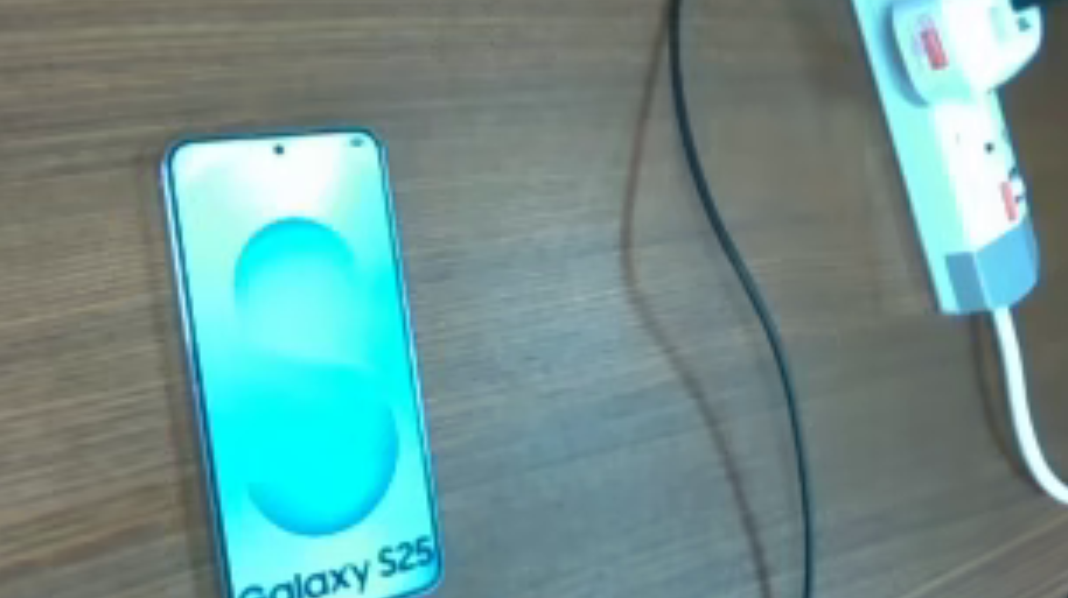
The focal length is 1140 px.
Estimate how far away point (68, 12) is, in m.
0.315
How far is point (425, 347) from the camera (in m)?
0.367
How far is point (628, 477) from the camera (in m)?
0.409
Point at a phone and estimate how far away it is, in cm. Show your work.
Pixel: (278, 197)
Edge pixels: (195, 394), (414, 364)
Size in the image = √((414 - 195)² + (394 - 364)²) = 221 px
Physical size ≈ 6.8 cm
Depth = focal length · physical size / size in the image = 1140 · 6.8 / 221 = 35.1 cm
